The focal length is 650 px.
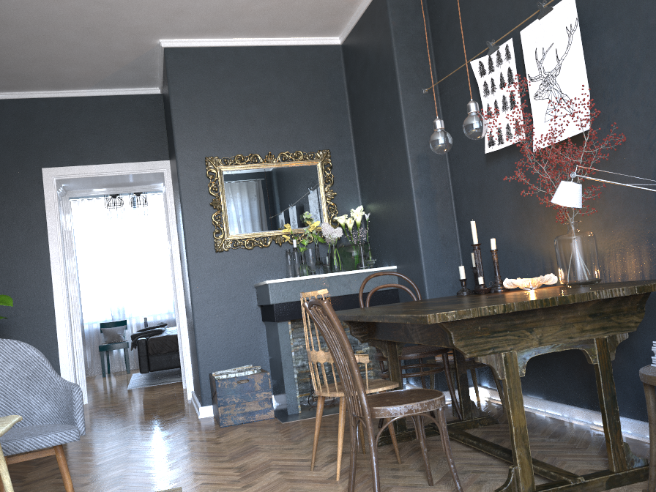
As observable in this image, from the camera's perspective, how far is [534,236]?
11.9 feet

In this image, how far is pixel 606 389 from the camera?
2.41 metres

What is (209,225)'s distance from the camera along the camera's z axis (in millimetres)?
5178

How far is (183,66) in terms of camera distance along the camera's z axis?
5.25 meters

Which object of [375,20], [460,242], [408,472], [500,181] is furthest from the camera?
[375,20]

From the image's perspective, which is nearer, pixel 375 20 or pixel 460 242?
pixel 460 242

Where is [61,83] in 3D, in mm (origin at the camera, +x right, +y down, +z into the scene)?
(-2409, -1470, 5869)

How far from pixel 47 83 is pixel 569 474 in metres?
5.37

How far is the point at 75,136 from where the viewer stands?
6077 mm

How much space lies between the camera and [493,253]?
11.5 feet

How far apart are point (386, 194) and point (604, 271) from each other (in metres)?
2.10

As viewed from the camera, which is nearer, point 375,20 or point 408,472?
point 408,472

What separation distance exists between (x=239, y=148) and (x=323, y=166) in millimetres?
711

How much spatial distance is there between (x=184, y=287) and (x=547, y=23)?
3947 millimetres

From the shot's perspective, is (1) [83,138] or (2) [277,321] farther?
(1) [83,138]

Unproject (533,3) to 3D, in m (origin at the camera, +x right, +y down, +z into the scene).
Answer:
(1.09, -1.28, 3.43)

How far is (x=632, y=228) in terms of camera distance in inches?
114

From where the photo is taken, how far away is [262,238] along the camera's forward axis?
528cm

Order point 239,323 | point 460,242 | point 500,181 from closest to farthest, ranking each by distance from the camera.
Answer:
point 500,181, point 460,242, point 239,323

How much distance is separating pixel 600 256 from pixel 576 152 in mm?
559

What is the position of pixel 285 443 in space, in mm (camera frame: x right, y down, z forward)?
(-248, 1141, 3761)

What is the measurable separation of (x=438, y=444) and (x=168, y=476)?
139cm

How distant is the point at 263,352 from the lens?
519 cm
